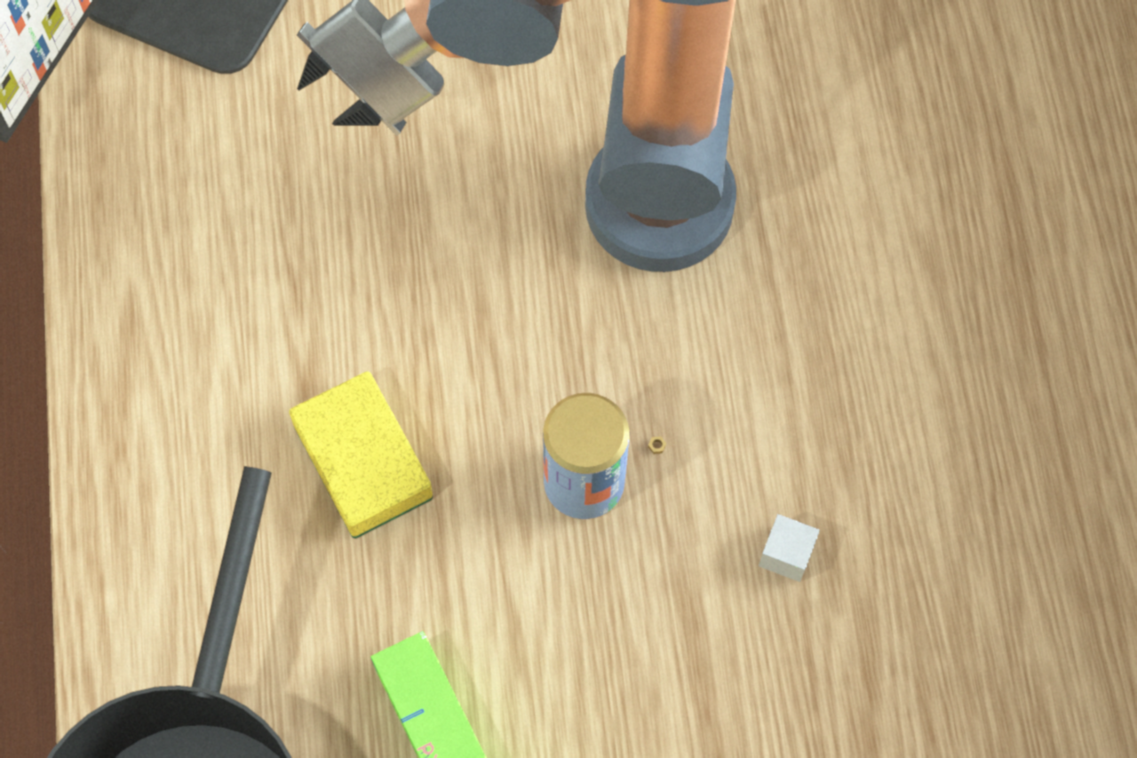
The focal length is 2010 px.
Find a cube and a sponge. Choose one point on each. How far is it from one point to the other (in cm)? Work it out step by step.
Cube: at (789, 548), depth ≈ 159.0 cm
Sponge: at (361, 454), depth ≈ 161.5 cm
Difference across the image ≈ 34.8 cm
Depth difference = 161.5 − 159.0 = 2.5 cm
Total distance = √(difference across the image² + depth difference²) = √(34.8² + 2.5²) = 34.9 cm
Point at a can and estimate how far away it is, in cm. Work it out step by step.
Pixel: (584, 455)
Edges: (544, 455), (626, 455)
Apparent size = 626 − 544 = 82 px
Actual size ≈ 6.3 cm
Depth = focal length × actual size / apparent size = 2010 × 6.3 / 82 = 154.4 cm
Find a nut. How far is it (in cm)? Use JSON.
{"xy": [659, 440], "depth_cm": 165.6}
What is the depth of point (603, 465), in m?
1.52
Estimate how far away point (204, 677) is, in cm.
146.7
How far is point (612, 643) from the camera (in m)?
1.60
